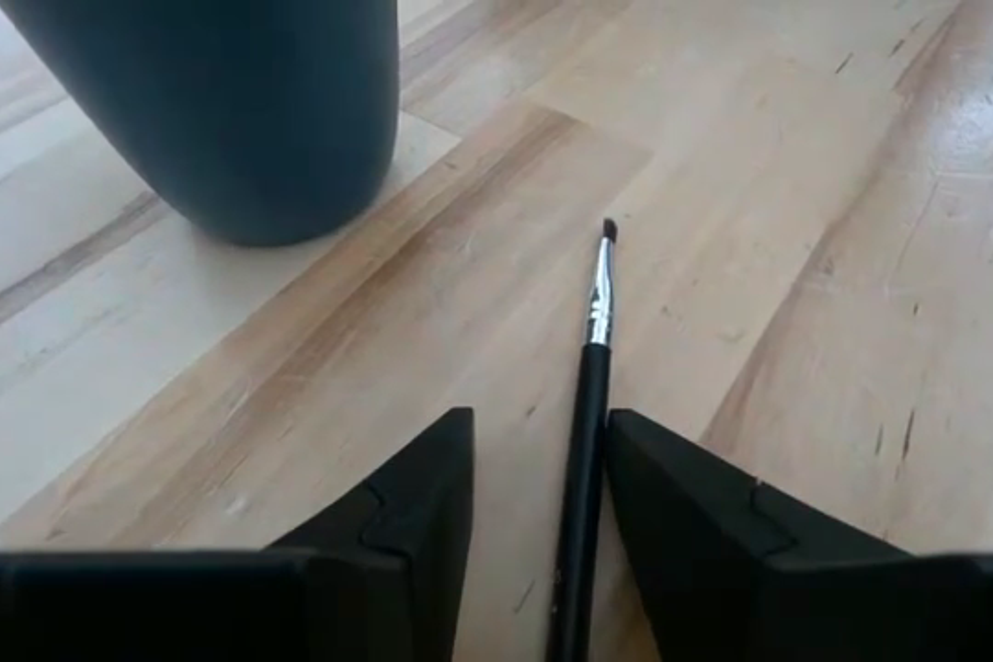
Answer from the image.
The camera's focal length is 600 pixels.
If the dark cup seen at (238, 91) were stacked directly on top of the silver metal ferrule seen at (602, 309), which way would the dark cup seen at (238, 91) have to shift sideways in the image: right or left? right
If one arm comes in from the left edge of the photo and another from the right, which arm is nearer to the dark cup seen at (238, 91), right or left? left
